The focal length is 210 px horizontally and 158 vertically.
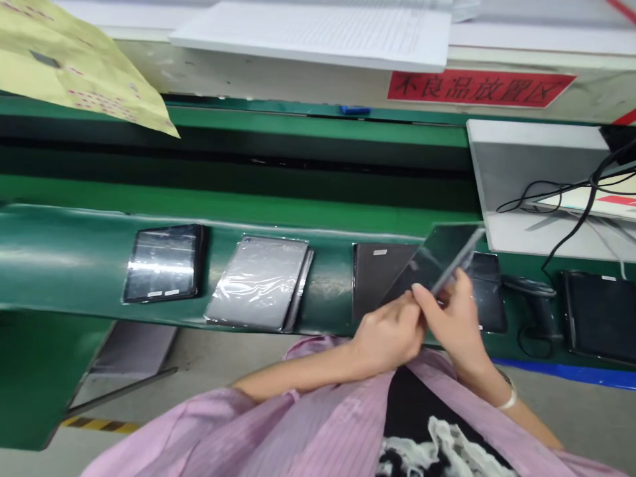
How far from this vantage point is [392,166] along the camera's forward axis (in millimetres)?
729

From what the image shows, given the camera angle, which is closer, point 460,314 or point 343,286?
point 460,314

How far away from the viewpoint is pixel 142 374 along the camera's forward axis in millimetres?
1138

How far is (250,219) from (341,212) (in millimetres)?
263

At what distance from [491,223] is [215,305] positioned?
0.758m

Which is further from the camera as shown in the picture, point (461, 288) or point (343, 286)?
point (343, 286)

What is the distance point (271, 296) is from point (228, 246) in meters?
0.253

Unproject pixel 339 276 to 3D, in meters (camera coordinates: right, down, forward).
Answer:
(0.057, 0.128, 0.540)

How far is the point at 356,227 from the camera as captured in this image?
1.940ft

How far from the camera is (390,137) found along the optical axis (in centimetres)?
73.1

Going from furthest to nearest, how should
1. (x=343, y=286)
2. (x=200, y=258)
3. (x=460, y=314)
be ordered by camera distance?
(x=200, y=258) → (x=343, y=286) → (x=460, y=314)

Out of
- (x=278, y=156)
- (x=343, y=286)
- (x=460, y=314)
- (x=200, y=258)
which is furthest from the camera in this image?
(x=278, y=156)

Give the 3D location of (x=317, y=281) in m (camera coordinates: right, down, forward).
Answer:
(0.002, 0.145, 0.542)

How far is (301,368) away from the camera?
0.261 m

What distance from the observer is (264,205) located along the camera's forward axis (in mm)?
655

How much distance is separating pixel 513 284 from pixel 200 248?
0.793 metres

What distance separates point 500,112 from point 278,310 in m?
0.506

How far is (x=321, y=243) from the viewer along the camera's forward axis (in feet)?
1.880

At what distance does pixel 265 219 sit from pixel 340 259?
26.5cm

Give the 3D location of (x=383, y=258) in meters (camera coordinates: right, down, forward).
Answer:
(0.164, 0.065, 0.506)

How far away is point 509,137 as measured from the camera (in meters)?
0.691

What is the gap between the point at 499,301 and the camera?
465 mm
